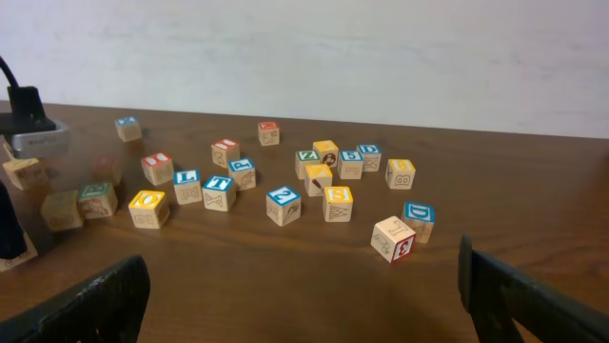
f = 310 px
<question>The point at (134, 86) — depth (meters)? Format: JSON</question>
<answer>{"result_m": 0.611}</answer>
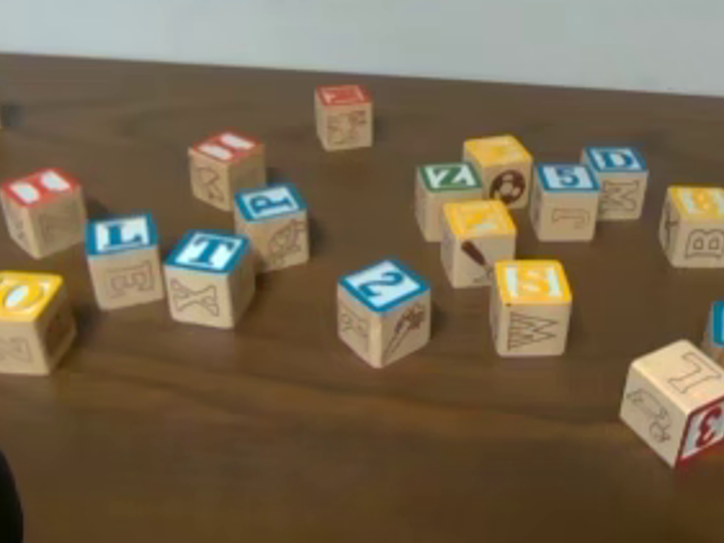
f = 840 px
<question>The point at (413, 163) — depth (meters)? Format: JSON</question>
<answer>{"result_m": 0.502}</answer>
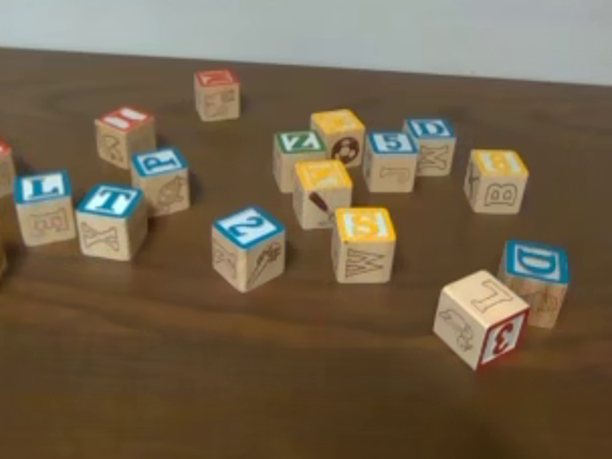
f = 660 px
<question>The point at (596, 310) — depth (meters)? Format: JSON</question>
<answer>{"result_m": 0.361}</answer>
